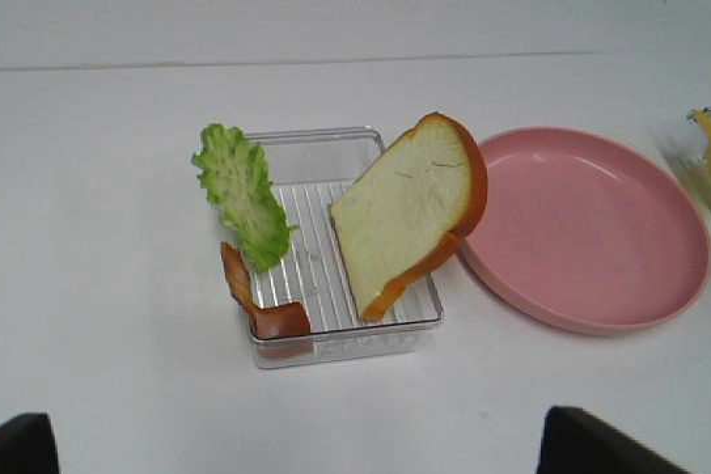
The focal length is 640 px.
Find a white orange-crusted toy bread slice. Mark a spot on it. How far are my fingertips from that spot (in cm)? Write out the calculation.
Where the fingertips would meet: at (296, 455), depth: about 12.1 cm
White orange-crusted toy bread slice: at (405, 223), depth: about 45.2 cm
Forward = object depth - fingertip depth = 45.2 - 12.1 = 33.1 cm
Right of the fingertips: about 7.6 cm
Down from the fingertips: about -7.5 cm
Total distance = sqrt(forward^2 + right^2 + down^2) = sqrt(33.1^2 + 7.6^2 + (-7.5)^2) = 34.8 cm
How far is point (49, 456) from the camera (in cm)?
11.6
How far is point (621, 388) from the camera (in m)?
0.467
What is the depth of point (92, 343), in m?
0.454
